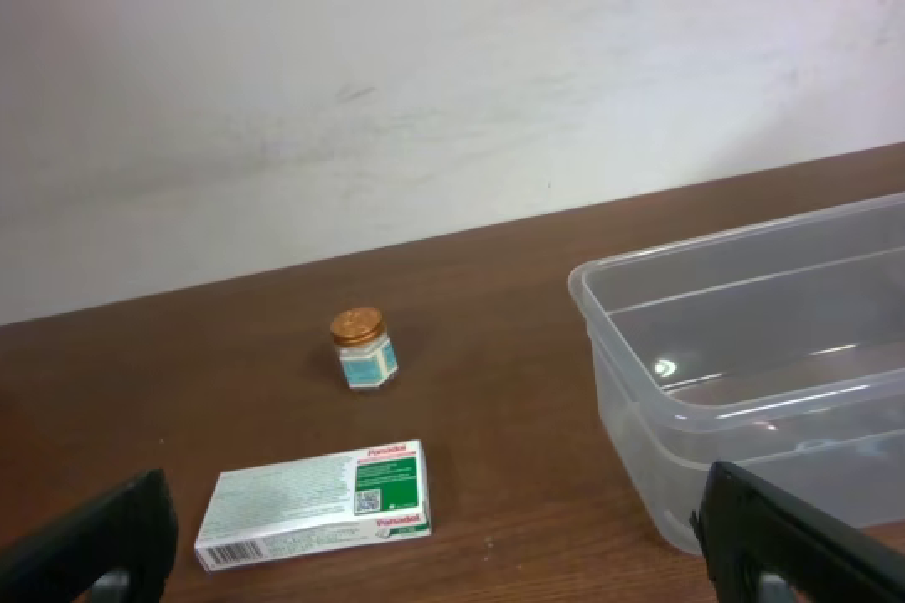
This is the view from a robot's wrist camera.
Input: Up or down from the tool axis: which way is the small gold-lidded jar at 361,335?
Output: Down.
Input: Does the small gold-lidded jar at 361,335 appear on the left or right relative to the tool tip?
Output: Left.
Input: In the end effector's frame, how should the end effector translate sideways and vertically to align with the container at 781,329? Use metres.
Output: 0.202 m right, then 0.083 m down.
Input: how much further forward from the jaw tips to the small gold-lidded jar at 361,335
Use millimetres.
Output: 267 mm.
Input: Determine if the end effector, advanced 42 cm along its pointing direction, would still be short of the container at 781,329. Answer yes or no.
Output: No.
